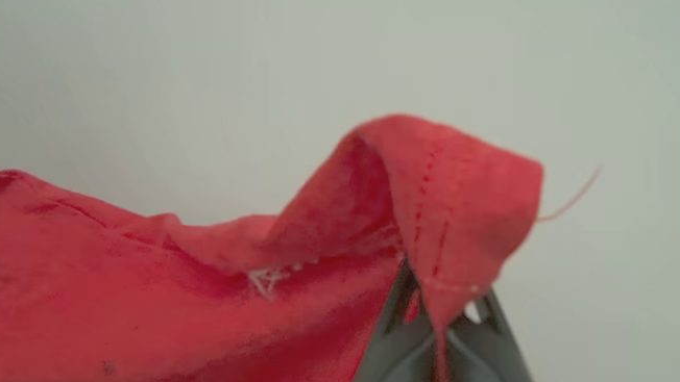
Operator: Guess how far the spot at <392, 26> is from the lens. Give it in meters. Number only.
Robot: 0.357
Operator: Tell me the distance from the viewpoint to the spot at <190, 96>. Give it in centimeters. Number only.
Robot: 40.4
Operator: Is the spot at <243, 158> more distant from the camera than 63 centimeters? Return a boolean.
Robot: False
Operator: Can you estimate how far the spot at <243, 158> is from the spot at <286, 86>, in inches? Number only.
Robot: 2.4
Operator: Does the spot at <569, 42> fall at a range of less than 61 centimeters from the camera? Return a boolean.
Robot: True
